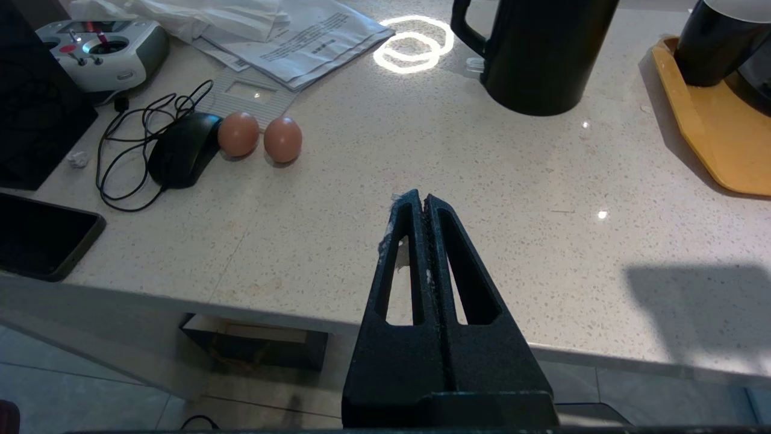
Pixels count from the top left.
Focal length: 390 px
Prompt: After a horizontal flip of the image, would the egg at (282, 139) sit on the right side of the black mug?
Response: Yes.

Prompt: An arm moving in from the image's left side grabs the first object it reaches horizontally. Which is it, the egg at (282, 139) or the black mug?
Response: The egg.

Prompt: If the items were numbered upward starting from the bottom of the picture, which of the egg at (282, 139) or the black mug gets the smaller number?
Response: The egg.

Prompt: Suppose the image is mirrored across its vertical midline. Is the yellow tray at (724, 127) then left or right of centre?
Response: Left.

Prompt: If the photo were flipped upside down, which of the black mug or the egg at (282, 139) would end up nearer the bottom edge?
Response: The black mug.

